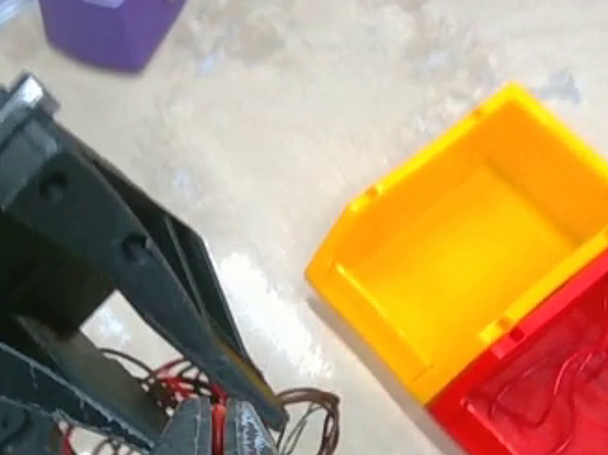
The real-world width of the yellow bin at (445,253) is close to 4.6 inches.
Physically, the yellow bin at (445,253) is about 7.1 inches in length.
